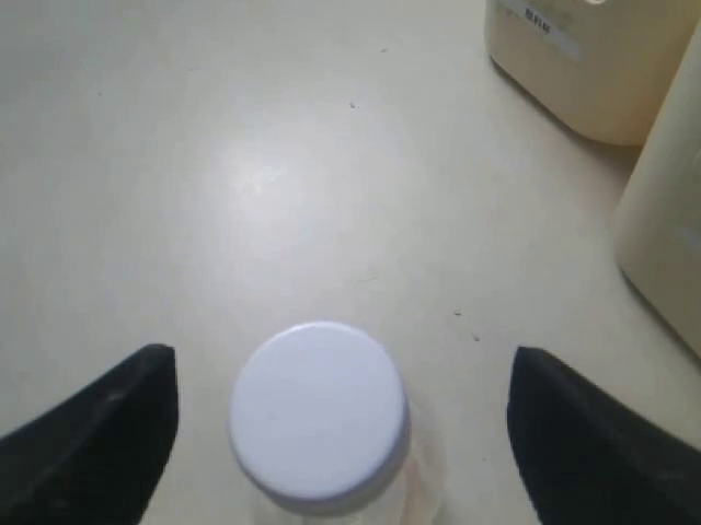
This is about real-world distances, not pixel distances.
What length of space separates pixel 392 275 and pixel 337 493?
0.201 metres

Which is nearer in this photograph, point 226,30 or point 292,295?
point 292,295

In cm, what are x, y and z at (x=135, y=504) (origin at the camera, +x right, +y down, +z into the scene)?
(-3.9, 4.9, 9.9)

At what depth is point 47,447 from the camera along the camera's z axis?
0.076m

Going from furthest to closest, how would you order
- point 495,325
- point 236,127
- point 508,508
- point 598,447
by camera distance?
1. point 236,127
2. point 495,325
3. point 508,508
4. point 598,447

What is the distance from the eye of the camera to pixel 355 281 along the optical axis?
11.82 inches

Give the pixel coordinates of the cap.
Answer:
(317, 412)

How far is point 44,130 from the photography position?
0.399 meters

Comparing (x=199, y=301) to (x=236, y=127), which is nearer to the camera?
(x=199, y=301)

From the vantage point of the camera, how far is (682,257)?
23.1cm

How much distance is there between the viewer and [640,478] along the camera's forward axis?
7.3 centimetres

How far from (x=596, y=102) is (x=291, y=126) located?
0.627 feet

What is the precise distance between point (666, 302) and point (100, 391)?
25.1 cm

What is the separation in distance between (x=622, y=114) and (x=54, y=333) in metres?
0.339

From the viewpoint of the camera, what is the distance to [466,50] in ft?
1.303

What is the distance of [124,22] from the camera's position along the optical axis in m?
0.466

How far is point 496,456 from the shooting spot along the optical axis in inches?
9.58

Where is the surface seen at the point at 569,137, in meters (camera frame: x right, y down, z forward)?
(0.138, -0.064, 0.341)
